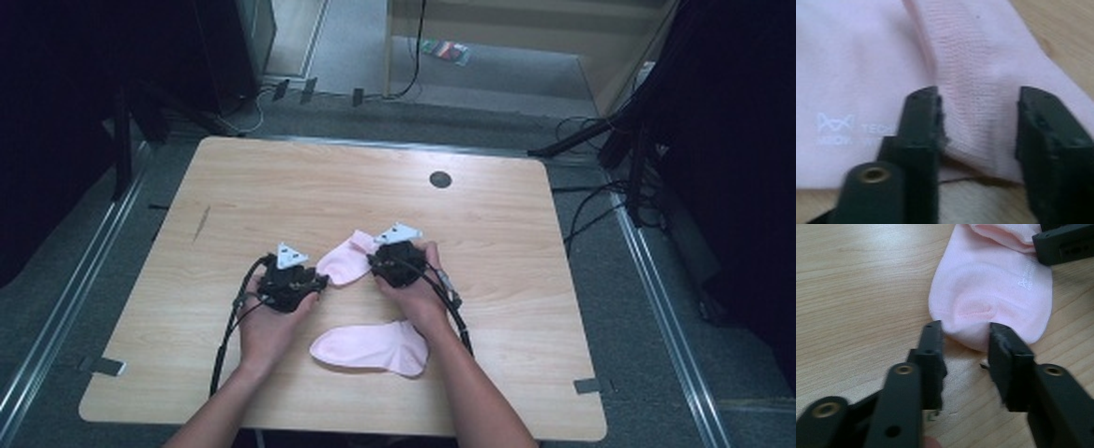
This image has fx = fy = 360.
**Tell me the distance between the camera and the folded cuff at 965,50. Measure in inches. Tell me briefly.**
3.8 inches from the camera.

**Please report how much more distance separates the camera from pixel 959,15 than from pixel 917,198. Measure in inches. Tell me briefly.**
by 1.1 inches

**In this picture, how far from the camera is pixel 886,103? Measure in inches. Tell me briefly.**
Roughly 3.9 inches from the viewpoint.

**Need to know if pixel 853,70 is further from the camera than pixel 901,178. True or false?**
true

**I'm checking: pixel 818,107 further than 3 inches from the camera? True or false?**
true

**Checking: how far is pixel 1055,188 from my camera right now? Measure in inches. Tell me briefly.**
Pixel 1055,188 sits about 2.8 inches away.

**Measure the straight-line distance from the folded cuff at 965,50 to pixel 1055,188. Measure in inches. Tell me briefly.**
The distance is about 1.7 inches.

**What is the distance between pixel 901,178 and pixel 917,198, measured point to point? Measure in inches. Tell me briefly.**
Around 0.3 inches, point to point.

